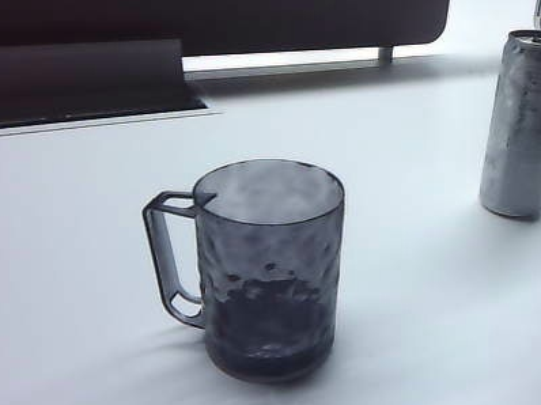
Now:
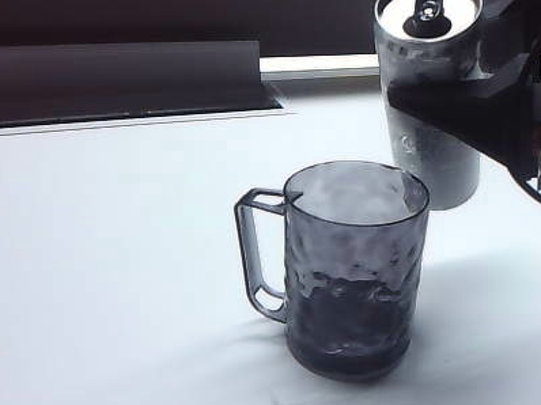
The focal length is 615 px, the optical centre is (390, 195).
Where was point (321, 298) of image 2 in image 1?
[237, 301]
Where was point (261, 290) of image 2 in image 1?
[178, 296]
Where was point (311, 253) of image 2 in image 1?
[224, 256]
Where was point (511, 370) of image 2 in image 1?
[435, 361]
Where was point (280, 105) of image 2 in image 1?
[205, 105]
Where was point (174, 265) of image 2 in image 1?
[88, 275]
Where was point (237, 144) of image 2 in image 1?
[158, 147]
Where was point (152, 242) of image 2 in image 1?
[65, 252]
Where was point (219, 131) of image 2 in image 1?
[139, 133]
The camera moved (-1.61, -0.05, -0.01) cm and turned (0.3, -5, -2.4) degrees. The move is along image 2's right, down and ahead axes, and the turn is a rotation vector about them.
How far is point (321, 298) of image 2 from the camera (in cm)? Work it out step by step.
Same point in image 1: (237, 301)
Lens distortion: small
Without the rotation = (237, 301) rotated by (-0.3, 5, 2.4) degrees = (289, 297)
Disparity in x = 289 − 321 = -32 px
Pixels from centre = 289 − 390 = -101 px
Depth = (focal length × move right − pixels from centre × move ahead) / disparity = (615 × (-1.61) − (-101) × (-0.01)) / (-32) = (-990.15 − 1.01) / (-32) = -991.16 / (-32) = 31.0 cm
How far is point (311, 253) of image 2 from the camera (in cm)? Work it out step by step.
Same point in image 1: (224, 256)
Lens distortion: small
Without the rotation = (224, 256) rotated by (-0.3, 5, 2.4) degrees = (278, 252)
Disparity in x = 278 − 311 = -33 px
Pixels from centre = 278 − 390 = -112 px
Depth = (focal length × move right − pixels from centre × move ahead) / disparity = (615 × (-1.61) − (-112) × (-0.01)) / (-33) = (-990.15 − 1.12) / (-33) = -991.27 / (-33) = 30.0 cm
